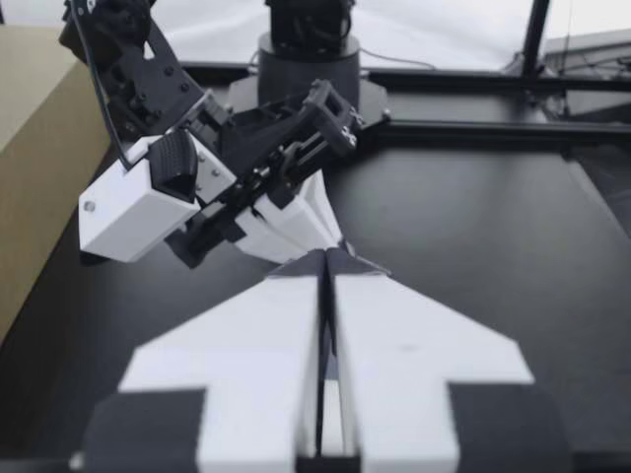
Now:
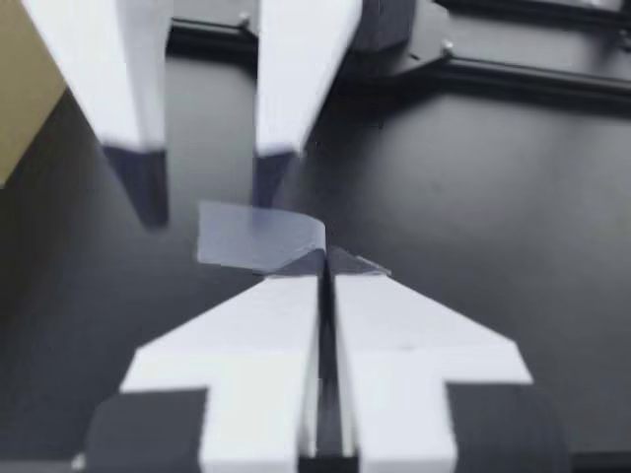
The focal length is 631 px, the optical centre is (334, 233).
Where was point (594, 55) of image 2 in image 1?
[509, 110]
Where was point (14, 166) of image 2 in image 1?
[65, 228]
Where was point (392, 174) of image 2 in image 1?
[353, 207]
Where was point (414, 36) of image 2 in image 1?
[360, 107]
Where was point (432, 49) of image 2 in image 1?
[374, 115]
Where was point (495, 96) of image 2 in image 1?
[429, 146]
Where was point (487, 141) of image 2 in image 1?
[425, 177]
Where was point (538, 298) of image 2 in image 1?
[470, 277]
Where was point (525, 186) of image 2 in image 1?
[456, 205]
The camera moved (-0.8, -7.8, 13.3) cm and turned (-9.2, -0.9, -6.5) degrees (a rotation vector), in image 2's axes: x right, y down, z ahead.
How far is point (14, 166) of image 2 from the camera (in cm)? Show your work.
Same point in image 1: (65, 228)
Lens distortion: small
Corrected for the turn = (65, 228) rotated by (9.2, 0.9, 6.5) degrees = (80, 96)
Disparity in y = 96 - 166 = -70 px
Pixels from centre = 96 - 233 = -137 px
Depth = (focal length * move down - pixels from centre * move ahead) / disparity = (631 * (-7.8) - (-137) * 13.3) / (-70) = (-4921.8 - (-1822.1)) / (-70) = -3099.7 / (-70) = 44.3 cm
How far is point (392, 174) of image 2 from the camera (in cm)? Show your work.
Same point in image 1: (353, 207)
Lens distortion: small
Corrected for the turn = (353, 207) rotated by (9.2, 0.9, 6.5) degrees = (372, 107)
Disparity in y = 107 - 174 = -67 px
Pixels from centre = 107 - 233 = -126 px
Depth = (focal length * move down - pixels from centre * move ahead) / disparity = (631 * (-7.8) - (-126) * 13.3) / (-67) = (-4921.8 - (-1675.8)) / (-67) = -3246 / (-67) = 48.4 cm
